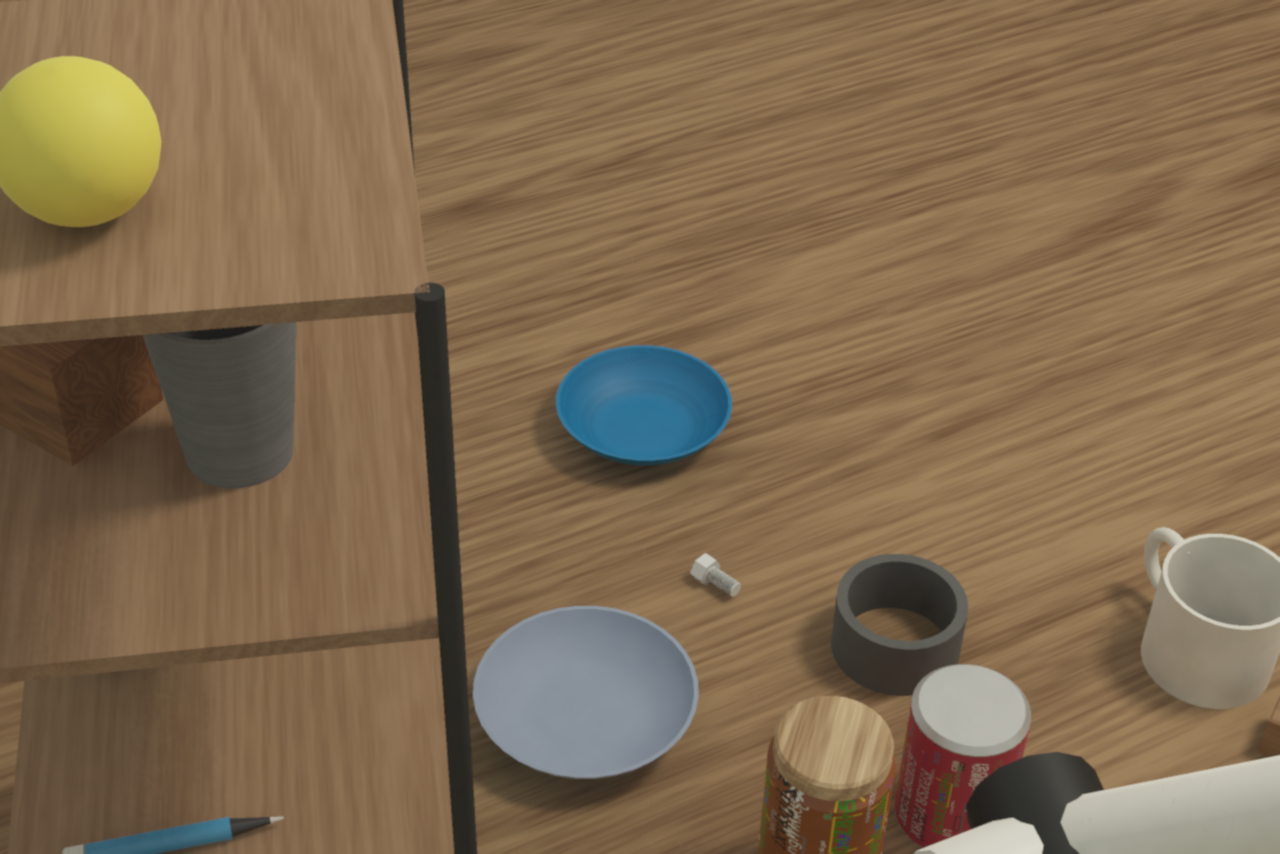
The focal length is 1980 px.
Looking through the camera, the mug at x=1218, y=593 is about 1.42 metres away.
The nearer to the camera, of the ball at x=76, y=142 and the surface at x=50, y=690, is the ball at x=76, y=142.
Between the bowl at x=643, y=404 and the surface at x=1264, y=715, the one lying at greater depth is the bowl at x=643, y=404.
